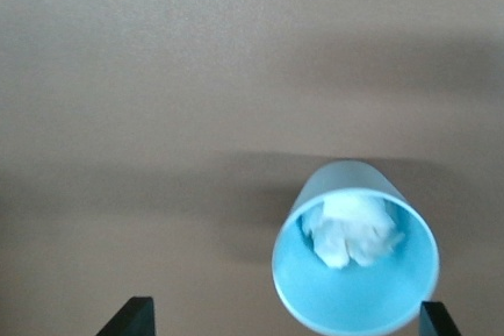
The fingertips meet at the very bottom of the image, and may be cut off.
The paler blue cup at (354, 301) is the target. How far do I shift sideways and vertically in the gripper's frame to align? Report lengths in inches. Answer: The in-plane displacement from the gripper axis to the paler blue cup at (354, 301) amounts to 1.2 inches to the right and 0.9 inches down.
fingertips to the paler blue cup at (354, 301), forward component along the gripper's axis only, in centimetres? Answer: For the fingertips to be even with the paler blue cup at (354, 301), the arm must advance 7.4 centimetres.
